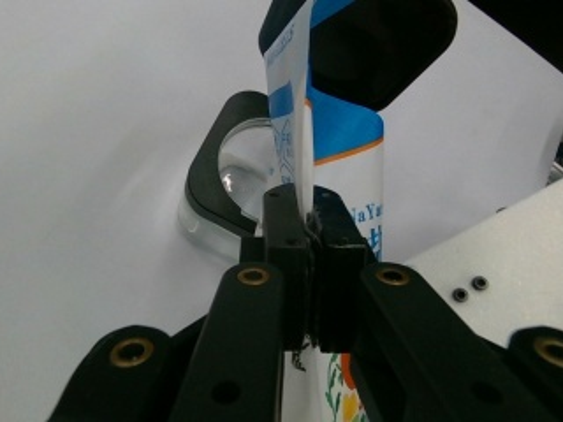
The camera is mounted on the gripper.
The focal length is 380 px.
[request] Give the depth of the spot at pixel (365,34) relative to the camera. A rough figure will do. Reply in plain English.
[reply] In camera coordinates, the spot at pixel (365,34) has a depth of 17 centimetres.
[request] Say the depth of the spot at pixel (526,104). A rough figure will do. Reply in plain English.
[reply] The distance between the lens and the spot at pixel (526,104) is 40 centimetres.
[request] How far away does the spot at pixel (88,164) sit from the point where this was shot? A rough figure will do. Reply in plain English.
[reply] The spot at pixel (88,164) lies at roughly 24 centimetres from the camera.
